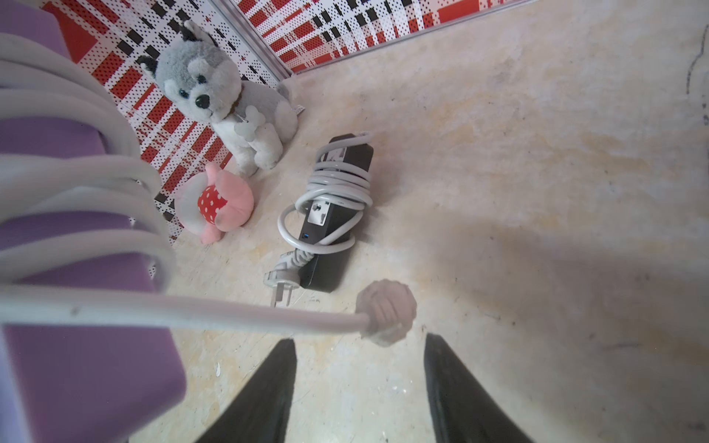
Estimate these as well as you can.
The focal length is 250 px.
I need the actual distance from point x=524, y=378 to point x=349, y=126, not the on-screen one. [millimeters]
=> Approximately 364 mm
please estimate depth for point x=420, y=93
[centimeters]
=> Approximately 34.5 cm
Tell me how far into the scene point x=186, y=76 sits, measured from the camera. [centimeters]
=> Approximately 36.1 cm
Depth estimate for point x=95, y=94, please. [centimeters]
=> Approximately 8.9 cm
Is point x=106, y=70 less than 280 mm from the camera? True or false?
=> False
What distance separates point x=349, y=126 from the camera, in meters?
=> Approximately 0.409 m
